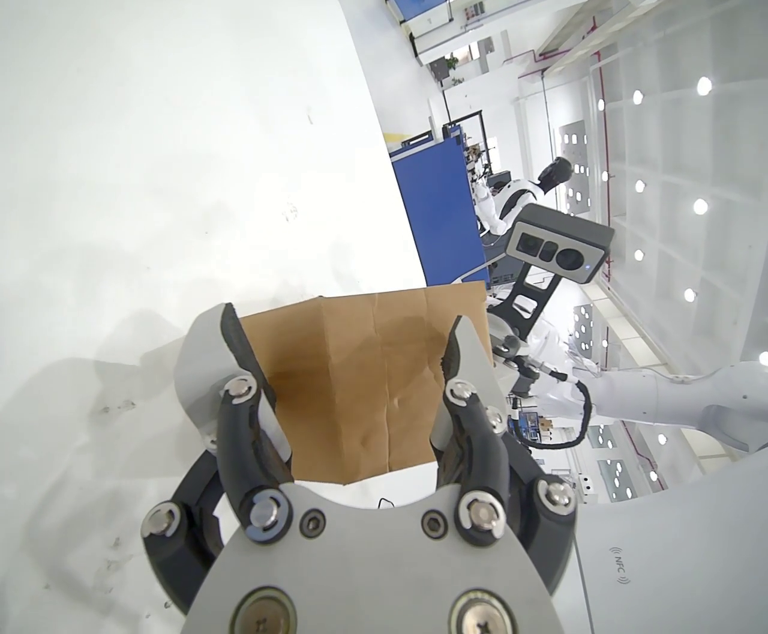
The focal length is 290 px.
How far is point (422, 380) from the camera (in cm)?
13.5
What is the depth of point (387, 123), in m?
3.274
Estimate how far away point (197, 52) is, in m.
0.180
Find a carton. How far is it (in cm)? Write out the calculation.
Location: (361, 390)
Edge pixels: (360, 295), (405, 468)
Apparent span = sqrt((405 - 360)^2 + (468 - 295)^2) = 179 px
Physical span: about 8.4 cm
Distance from the camera = focal length * physical span / apparent span = 290 * 8.4 / 179 = 13.6 cm
